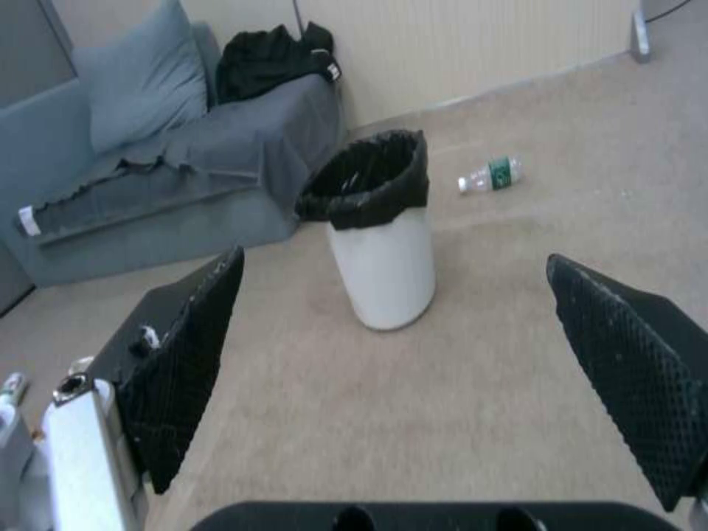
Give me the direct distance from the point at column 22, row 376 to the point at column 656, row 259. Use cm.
166.7 centimetres

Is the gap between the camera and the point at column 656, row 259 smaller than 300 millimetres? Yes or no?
no

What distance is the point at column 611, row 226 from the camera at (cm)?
75.2 centimetres

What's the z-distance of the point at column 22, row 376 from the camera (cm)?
110.5 centimetres

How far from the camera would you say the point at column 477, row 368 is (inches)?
24.5 inches

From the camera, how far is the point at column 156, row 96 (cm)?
155.5 centimetres

